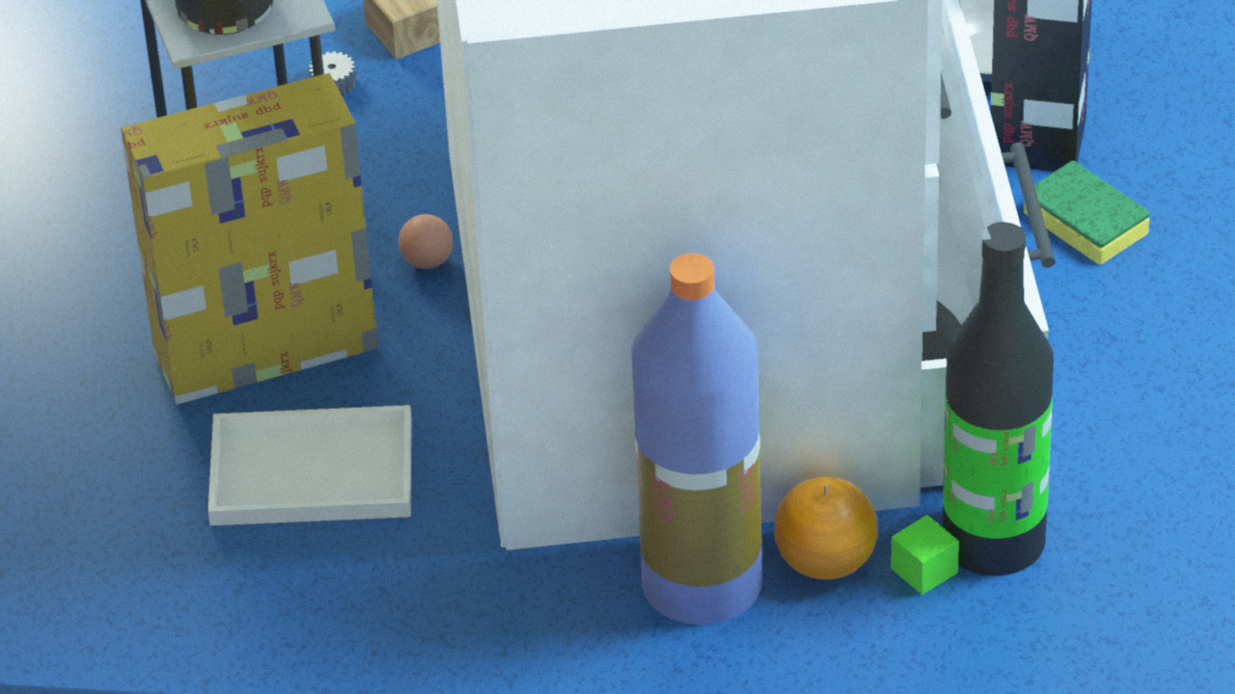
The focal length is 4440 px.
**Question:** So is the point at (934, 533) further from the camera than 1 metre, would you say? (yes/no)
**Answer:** Yes.

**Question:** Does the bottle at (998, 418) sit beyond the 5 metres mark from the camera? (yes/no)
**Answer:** No.

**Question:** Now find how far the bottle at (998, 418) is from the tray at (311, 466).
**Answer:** They're about 0.54 metres apart.

